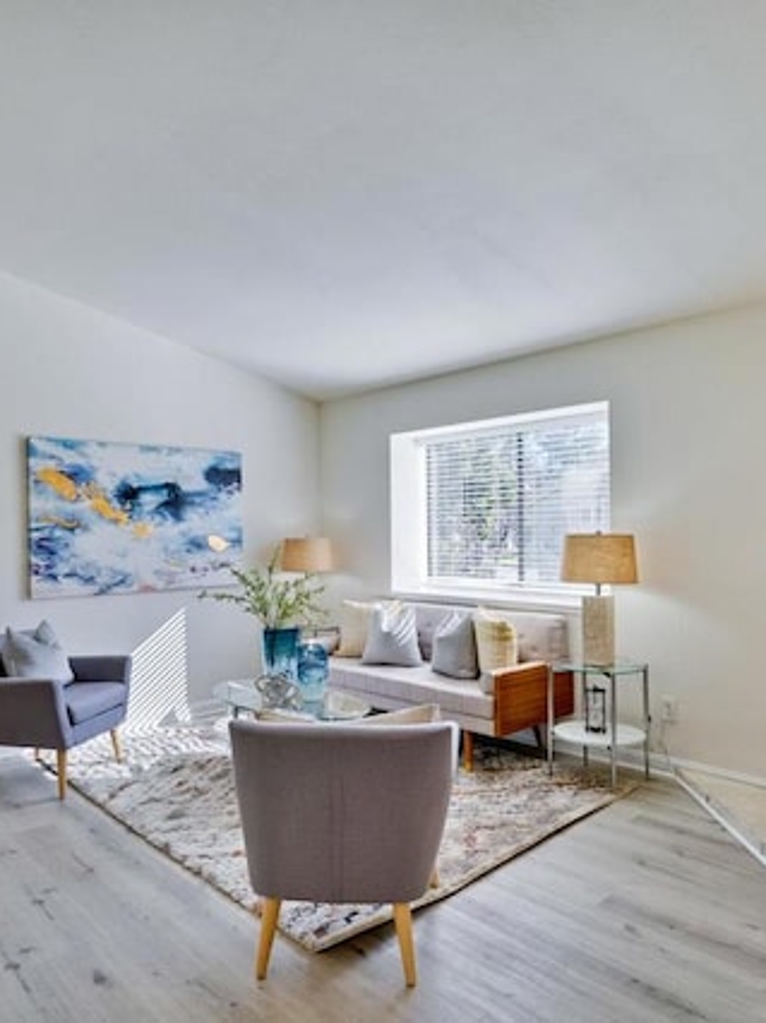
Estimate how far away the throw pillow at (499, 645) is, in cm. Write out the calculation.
Edges: (482, 609), (490, 674)
Actual size ~ 37.5 cm
Size in the image = sqrt((490 - 482)**2 + (674 - 609)**2) = 65 px
Focal length ~ 710 px
Distance from the camera = focal length * actual size / size in the image = 710 * 37.5 / 65 = 409.6 cm
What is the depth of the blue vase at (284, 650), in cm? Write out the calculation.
Edges: (289, 627), (289, 679)
Actual size ~ 27.5 cm
Size in the image = 679 - 627 = 52 px
Distance from the camera = focal length * actual size / size in the image = 710 * 27.5 / 52 = 375.5 cm
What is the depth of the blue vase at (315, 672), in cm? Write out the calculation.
Edges: (314, 639), (312, 712)
Actual size ~ 36.7 cm
Size in the image = sqrt((314 - 312)**2 + (712 - 639)**2) = 73 px
Distance from the camera = focal length * actual size / size in the image = 710 * 36.7 / 73 = 356.9 cm
